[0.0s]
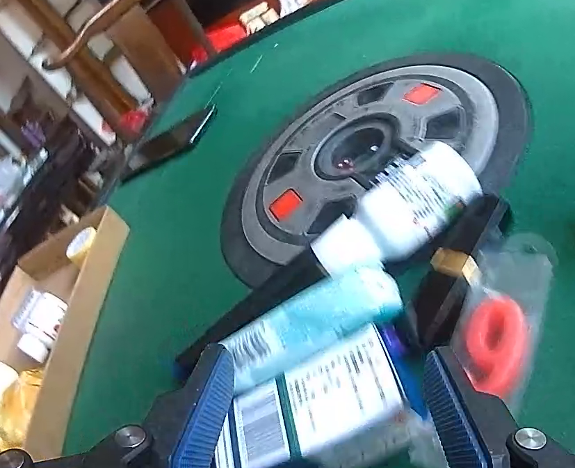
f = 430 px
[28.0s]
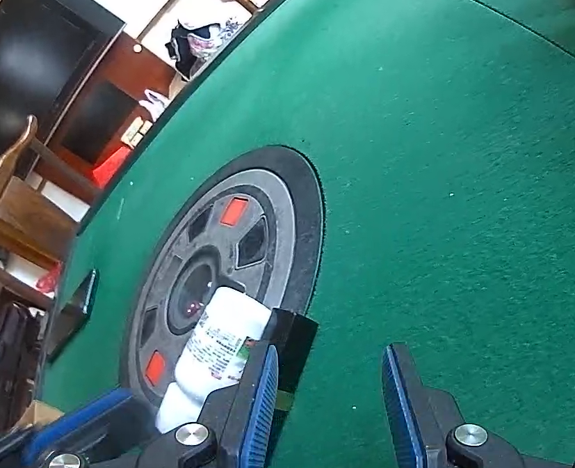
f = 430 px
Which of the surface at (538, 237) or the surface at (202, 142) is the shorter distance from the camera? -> surface at (538, 237)
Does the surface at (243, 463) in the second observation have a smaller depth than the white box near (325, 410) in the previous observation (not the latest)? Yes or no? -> Yes.
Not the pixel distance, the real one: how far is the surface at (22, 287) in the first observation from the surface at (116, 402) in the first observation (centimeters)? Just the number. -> 31.7
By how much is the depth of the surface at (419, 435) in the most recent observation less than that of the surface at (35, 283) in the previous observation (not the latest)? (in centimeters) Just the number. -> 42.5
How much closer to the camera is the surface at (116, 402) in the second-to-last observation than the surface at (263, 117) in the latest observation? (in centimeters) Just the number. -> 8.6
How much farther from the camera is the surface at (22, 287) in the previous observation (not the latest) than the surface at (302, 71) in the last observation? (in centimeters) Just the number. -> 13.8
